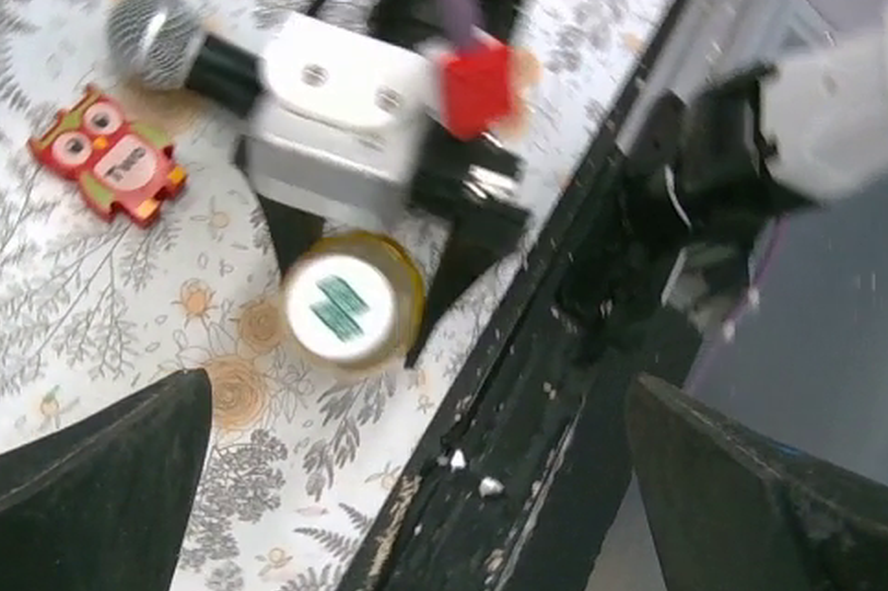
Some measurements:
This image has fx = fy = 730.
Counting sideways only, which of the white cap at (x=339, y=301) or the microphone sits farther from the left side of the frame? -> the white cap
Which side edge of the frame is the microphone closest to: right or left? -> left
If you moved straight from the lens to each object at the same pace, which trip, to the white cap at (x=339, y=301) or the microphone, would be slower? -> the microphone
A scan reads the image's pixels row by row starting from the top. Which does it reach first, the microphone or the white cap at (x=339, y=301)? -> the microphone
Viewed upside down, would the microphone look higher in the photo than the white cap at (x=339, y=301)? -> no
If a function returns true when its first argument is farther from the camera, does `check(the white cap at (x=339, y=301), the microphone)` return true? -> no
